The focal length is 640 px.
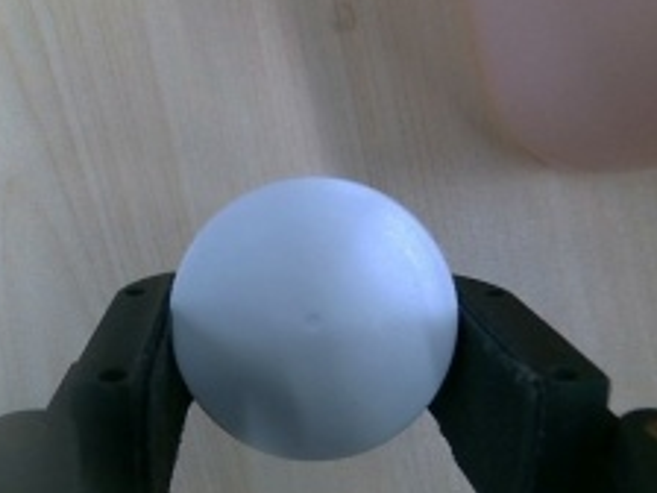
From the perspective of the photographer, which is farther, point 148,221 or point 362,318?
point 148,221

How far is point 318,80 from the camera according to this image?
144 mm

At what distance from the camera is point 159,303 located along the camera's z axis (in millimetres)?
89

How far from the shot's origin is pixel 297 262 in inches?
3.31

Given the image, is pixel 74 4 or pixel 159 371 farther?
pixel 74 4

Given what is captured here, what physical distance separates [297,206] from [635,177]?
93 millimetres

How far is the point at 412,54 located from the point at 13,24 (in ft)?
0.295

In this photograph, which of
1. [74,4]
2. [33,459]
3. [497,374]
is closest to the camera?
[33,459]

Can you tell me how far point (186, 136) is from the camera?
0.143 metres

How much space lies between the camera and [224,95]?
0.469 ft

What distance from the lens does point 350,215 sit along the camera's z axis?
87 mm

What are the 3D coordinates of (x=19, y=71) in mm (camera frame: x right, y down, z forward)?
(-71, -40, 141)

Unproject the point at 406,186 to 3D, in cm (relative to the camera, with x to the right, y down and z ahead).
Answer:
(1.7, -1.3, 14.6)

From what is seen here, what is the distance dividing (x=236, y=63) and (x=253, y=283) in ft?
0.247

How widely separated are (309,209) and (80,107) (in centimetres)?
8.1

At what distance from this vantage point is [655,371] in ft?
0.491

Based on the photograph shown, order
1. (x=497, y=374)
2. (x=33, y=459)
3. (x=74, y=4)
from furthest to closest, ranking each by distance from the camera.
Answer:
(x=74, y=4)
(x=497, y=374)
(x=33, y=459)

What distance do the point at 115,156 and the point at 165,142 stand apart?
0.039 ft

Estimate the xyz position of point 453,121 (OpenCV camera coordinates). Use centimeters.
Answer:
(2.7, -2.7, 14.5)

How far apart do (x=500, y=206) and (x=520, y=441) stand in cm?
8.1

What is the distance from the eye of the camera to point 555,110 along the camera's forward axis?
0.448 ft

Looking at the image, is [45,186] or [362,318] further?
[45,186]

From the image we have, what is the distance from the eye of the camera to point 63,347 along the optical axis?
0.468ft
